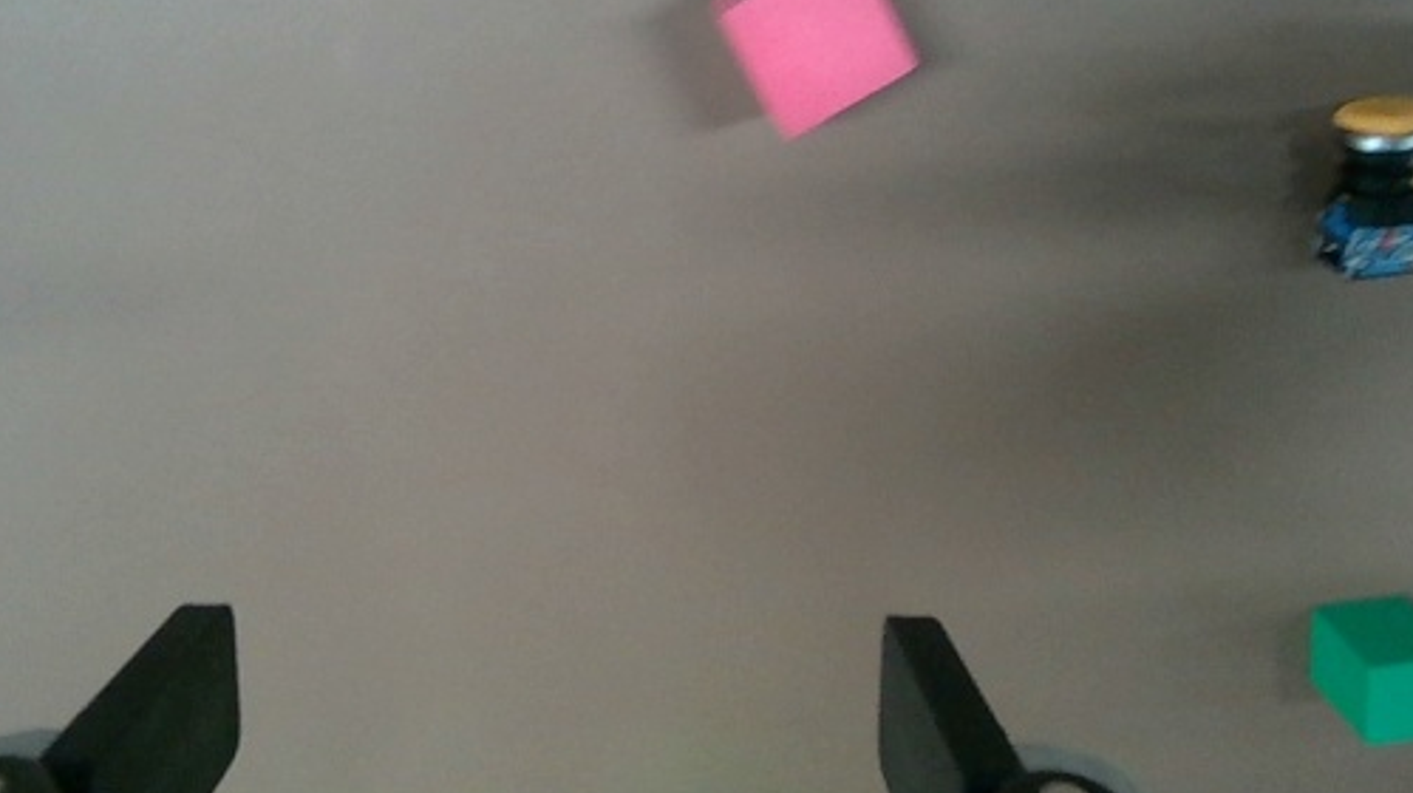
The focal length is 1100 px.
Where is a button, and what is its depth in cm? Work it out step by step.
Pixel: (1383, 177)
Opposite edges: (1371, 277), (1384, 96)
Span in the image = √((1384 - 1371)² + (277 - 96)²) = 181 px
Physical span ≈ 8.3 cm
Distance from the camera = focal length · physical span / span in the image = 1100 · 8.3 / 181 = 50.4 cm
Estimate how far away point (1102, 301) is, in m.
0.537
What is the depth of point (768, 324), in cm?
54.2
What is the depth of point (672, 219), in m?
0.525
